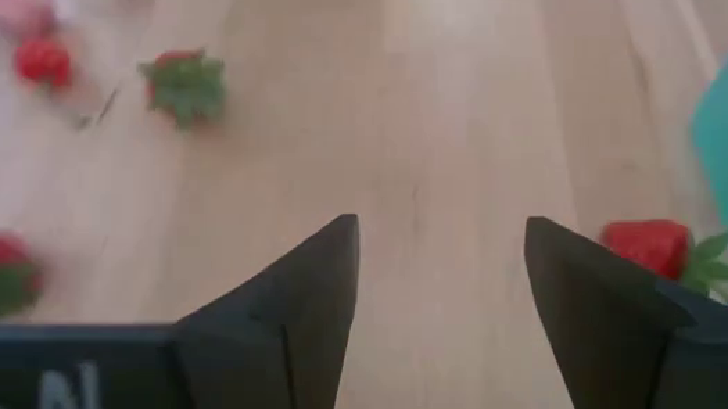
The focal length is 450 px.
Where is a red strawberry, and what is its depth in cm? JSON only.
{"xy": [651, 241], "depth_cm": 18.0}
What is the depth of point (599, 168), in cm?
22.2
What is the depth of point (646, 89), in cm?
24.5
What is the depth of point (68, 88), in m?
0.246
